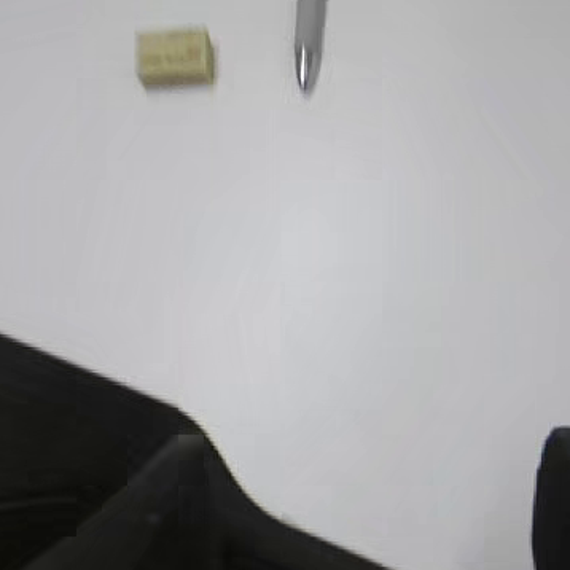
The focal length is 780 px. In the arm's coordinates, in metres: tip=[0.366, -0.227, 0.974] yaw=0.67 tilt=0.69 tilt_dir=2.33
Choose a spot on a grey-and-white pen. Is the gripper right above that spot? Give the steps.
Grey-and-white pen: pixel (309, 24)
Where the gripper would land: (407, 516)
Error right in the image: about -0.039 m
Error up in the image: about 0.216 m
Image right, in the arm's axes = (cos(yaw), sin(yaw)) = (cos(0.67), sin(0.67)) = (0.784, 0.621)
Image up, in the arm's axes = (-sin(yaw), cos(yaw)) = (-0.621, 0.784)
Move = error right * image right + error up * image up = -0.039 * (0.784, 0.621) + 0.216 * (-0.621, 0.784) = (-0.165, 0.145) m
Goal = tip + move = (0.366, -0.227) + (-0.165, 0.145) = (0.201, -0.082) m
Distance to move = sqrt((-0.165)^2 + 0.145^2) = 0.220 m
Lined up (within 0.02 m)? 0.220 >= 0.02, so no
